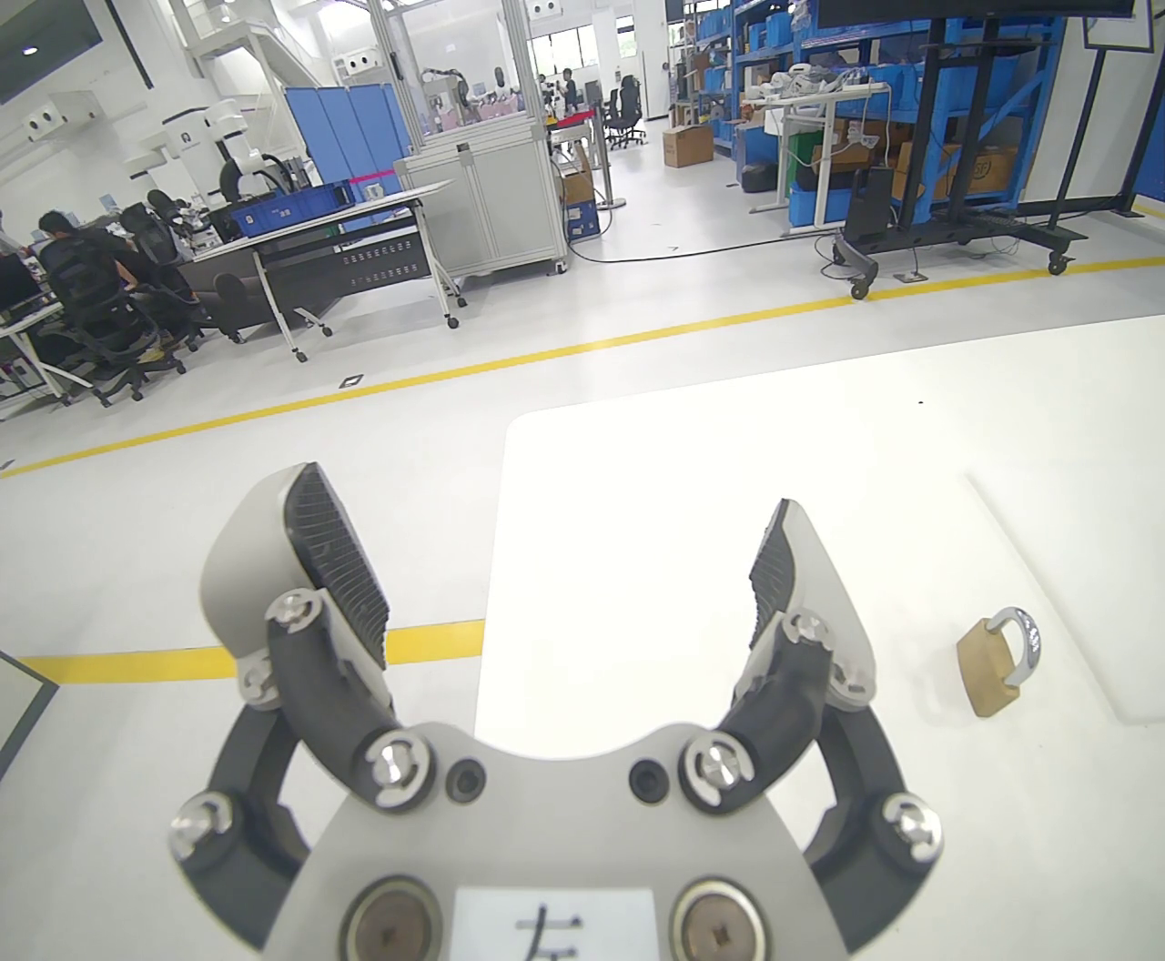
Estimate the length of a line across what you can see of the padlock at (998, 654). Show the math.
True span ≈ 4.1 cm
Endpoints: (982, 620), (1018, 696)
Span in pixels = √((1018 − 982)² + (696 − 620)²) = 84 px
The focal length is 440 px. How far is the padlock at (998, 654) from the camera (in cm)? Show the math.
Distance = focal length × true span ÷ span in pixels = 440 × 4.1 ÷ 84 = 21.5 cm
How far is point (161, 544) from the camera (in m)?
1.72
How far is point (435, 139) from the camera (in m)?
2.69
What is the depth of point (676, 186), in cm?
450.6
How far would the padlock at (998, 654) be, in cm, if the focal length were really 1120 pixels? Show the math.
Distance = focal length × true span ÷ span in pixels = 1120 × 4.1 ÷ 84 = 54.7 cm
